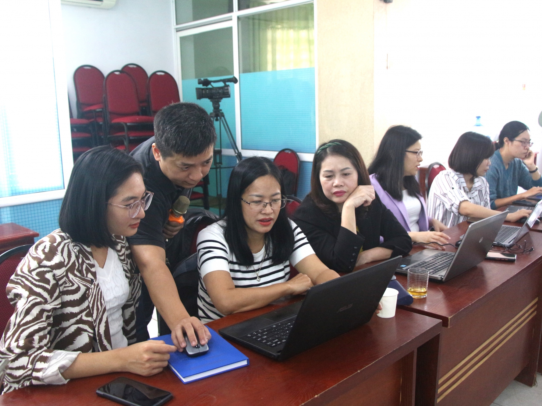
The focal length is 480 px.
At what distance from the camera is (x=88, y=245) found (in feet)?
4.21

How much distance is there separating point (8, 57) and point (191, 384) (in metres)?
2.86

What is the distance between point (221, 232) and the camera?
1.64 metres

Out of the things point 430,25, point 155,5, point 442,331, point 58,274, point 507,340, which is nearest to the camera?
point 58,274

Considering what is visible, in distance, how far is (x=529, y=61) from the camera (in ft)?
20.8

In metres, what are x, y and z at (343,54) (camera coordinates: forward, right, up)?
(4.33, 0.66, 1.34)

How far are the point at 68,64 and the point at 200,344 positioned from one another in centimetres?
501

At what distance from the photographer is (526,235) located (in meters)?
2.38

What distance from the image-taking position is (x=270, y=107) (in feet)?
17.3

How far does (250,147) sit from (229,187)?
13.2ft

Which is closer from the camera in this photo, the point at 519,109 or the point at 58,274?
the point at 58,274

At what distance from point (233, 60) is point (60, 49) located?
2.58 meters

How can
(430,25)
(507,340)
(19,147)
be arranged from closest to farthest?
(507,340) < (19,147) < (430,25)

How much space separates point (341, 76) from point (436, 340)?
3364 millimetres

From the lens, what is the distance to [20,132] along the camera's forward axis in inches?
125

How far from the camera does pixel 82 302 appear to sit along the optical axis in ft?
4.02

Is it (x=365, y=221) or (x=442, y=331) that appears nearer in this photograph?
(x=442, y=331)

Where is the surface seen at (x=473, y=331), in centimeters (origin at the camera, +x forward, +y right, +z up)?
(174, 73, -47)

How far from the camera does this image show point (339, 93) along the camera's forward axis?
4.44 m

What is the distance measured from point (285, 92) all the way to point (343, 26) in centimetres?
102

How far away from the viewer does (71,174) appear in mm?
1240

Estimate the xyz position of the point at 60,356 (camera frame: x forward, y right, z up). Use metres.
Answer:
(1.06, -0.46, -0.34)
